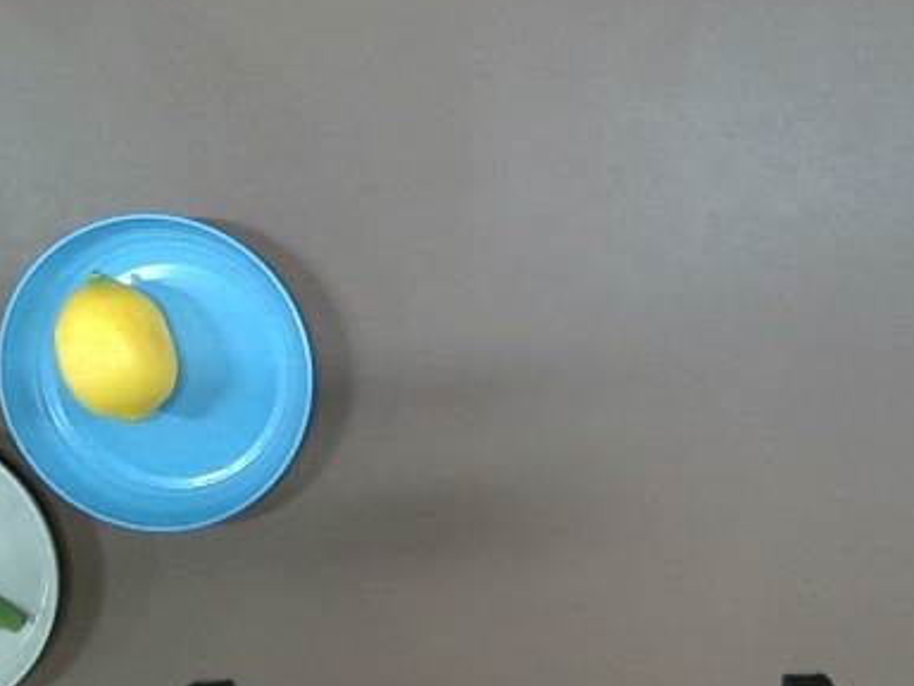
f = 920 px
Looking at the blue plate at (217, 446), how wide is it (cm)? 19.9 centimetres
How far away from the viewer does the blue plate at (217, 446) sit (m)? 0.584 metres
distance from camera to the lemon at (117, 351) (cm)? 52.8 centimetres
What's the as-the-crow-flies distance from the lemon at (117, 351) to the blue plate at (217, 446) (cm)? 9.0 centimetres
